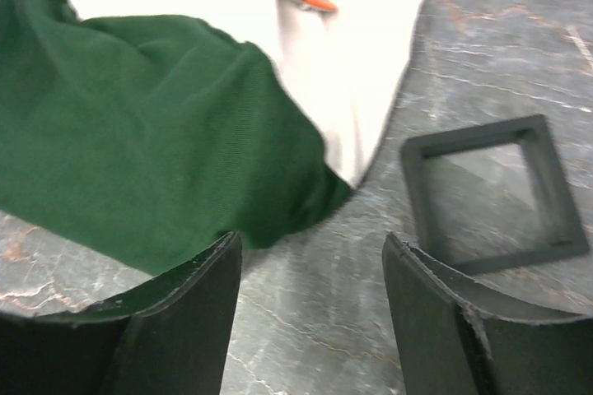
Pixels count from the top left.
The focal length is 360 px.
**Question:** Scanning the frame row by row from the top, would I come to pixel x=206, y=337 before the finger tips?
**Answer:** No.

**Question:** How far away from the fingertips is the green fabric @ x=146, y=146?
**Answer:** I'd put it at 9.5 cm.

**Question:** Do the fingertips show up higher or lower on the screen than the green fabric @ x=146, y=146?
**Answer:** In the image, the fingertips appear lower than the green fabric @ x=146, y=146.

